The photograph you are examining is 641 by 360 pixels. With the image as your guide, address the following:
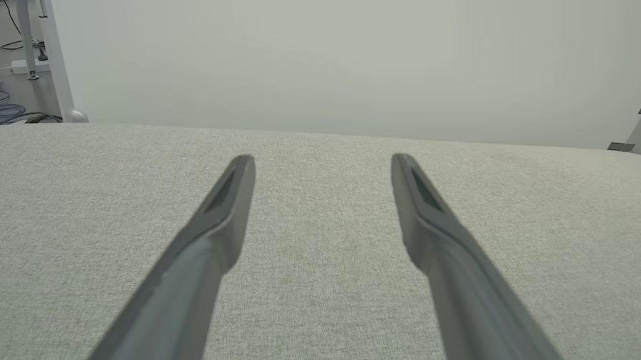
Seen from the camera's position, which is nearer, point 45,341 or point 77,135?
point 45,341

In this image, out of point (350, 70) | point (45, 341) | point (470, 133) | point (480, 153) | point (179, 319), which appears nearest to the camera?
point (179, 319)

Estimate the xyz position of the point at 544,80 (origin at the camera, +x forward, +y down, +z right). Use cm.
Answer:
(67.4, -19.6, 44.3)

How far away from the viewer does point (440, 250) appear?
7.7cm

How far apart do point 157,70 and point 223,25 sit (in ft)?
0.520

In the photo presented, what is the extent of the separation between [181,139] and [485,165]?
0.379 meters

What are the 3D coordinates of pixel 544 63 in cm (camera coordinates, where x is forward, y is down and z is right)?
(65.4, -22.4, 43.2)

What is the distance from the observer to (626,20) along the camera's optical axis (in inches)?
23.99

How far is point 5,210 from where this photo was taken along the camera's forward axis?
0.277 m

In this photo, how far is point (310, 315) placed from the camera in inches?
9.38

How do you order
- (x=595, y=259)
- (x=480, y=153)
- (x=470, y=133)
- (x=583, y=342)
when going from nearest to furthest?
(x=583, y=342) → (x=595, y=259) → (x=480, y=153) → (x=470, y=133)

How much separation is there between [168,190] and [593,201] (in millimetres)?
461

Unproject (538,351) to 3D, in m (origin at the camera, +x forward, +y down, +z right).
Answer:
(0.059, 0.028, 0.035)

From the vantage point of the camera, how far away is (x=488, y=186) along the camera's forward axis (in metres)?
0.396

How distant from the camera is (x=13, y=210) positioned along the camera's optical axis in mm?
278

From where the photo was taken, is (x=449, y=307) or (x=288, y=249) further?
(x=288, y=249)

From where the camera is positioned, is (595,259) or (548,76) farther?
(548,76)

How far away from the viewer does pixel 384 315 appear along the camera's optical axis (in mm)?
245

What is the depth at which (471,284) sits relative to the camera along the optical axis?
69 mm

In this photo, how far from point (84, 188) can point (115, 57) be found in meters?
0.413

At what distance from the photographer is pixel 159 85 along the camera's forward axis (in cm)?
64.1

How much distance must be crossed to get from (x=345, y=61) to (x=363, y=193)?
0.366 m

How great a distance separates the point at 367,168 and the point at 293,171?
8.6cm
